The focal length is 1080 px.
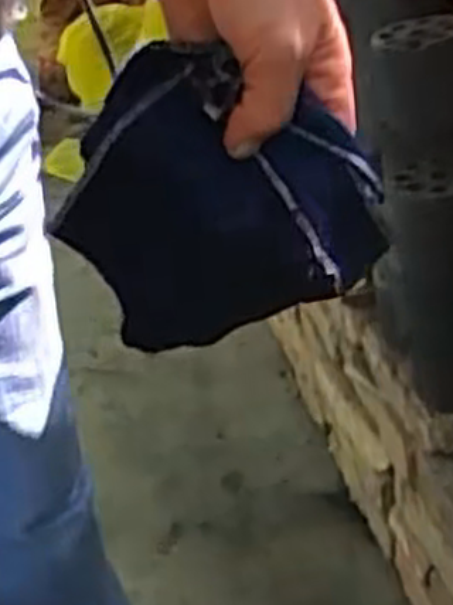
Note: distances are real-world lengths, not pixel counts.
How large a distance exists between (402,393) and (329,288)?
0.63m

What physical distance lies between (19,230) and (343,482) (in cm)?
76.3

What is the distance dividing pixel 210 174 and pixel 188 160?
12 millimetres

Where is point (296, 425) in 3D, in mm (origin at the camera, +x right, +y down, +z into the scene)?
(95, 167, 1448)

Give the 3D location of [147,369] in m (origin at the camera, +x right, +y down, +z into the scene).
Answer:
(-0.109, 0.093, 1.514)

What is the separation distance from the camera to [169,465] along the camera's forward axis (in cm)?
138.4

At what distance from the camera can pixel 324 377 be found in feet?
4.39

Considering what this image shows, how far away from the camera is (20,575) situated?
790 mm

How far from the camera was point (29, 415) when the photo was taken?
693 mm

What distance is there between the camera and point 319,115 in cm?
45.0

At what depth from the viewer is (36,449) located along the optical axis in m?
0.71

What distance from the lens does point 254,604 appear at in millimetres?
1164

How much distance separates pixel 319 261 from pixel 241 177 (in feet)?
0.16

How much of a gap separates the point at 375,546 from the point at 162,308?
81.3 centimetres

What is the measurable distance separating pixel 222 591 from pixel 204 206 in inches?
31.67

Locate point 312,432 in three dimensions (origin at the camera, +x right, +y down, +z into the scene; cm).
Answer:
(11.5, 17.4, 143.1)

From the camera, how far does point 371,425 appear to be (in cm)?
117.4

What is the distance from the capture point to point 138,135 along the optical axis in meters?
0.48
